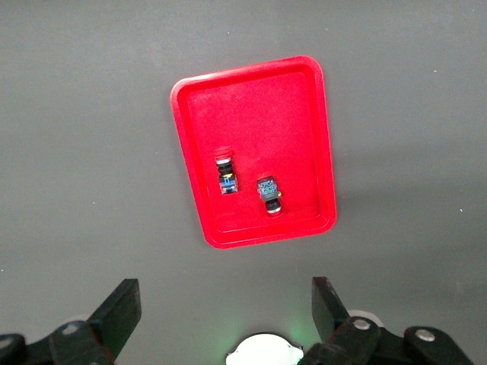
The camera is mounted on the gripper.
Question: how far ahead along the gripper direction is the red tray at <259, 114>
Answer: 39.7 cm.

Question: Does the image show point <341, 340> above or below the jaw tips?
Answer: Below.

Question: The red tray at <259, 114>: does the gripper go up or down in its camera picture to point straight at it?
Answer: Up.

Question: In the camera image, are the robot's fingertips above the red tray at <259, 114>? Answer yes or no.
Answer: No.

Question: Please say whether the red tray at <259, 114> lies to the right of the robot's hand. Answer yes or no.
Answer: Yes.

